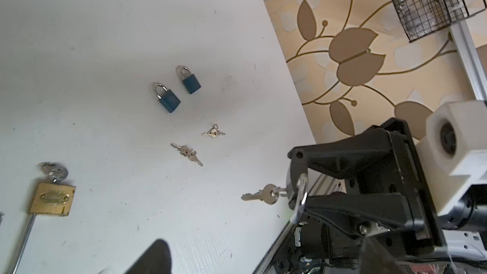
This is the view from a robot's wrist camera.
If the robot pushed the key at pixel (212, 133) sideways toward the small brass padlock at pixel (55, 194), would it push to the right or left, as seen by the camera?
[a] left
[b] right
[a]
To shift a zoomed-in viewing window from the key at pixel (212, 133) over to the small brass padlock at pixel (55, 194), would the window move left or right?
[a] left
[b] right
[a]
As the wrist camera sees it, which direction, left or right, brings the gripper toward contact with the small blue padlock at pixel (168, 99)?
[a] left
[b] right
[a]
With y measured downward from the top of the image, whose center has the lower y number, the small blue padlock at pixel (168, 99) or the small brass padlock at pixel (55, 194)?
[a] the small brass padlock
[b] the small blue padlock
[b]
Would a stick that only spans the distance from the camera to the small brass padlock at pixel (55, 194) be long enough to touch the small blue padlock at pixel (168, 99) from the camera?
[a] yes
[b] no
[b]
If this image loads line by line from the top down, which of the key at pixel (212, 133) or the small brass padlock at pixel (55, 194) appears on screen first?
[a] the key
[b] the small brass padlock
[a]
